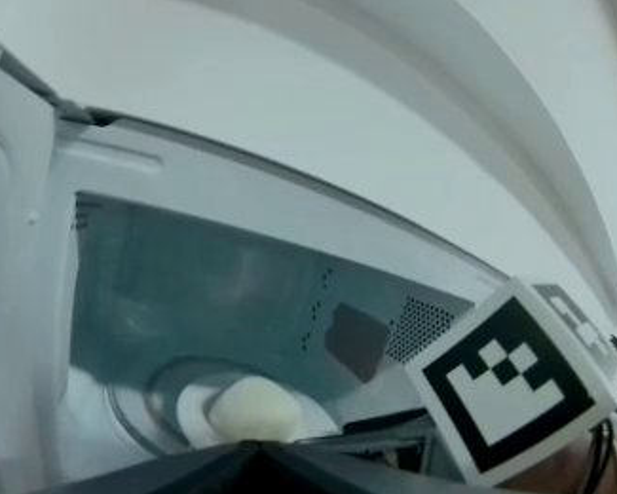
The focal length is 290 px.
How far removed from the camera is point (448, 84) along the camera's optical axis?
2.142 feet

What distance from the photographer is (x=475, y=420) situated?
9.6cm

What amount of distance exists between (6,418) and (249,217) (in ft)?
0.452

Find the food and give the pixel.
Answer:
[253,409]

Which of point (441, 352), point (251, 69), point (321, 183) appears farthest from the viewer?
point (251, 69)

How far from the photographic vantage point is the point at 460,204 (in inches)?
28.29

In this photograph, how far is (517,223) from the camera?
2.888ft

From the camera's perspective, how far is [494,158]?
772mm

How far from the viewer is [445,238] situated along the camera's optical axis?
18.8 cm

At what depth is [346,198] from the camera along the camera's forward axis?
0.151 meters

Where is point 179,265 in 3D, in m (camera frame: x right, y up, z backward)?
(-0.167, -0.020, -0.349)

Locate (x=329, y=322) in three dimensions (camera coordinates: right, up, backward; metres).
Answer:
(0.030, -0.102, -0.384)

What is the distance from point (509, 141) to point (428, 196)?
425mm

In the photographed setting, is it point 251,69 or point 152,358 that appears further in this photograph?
point 251,69

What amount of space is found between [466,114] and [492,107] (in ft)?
0.340

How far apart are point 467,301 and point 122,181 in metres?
0.252

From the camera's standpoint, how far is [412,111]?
1.997ft

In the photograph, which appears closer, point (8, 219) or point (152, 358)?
point (8, 219)
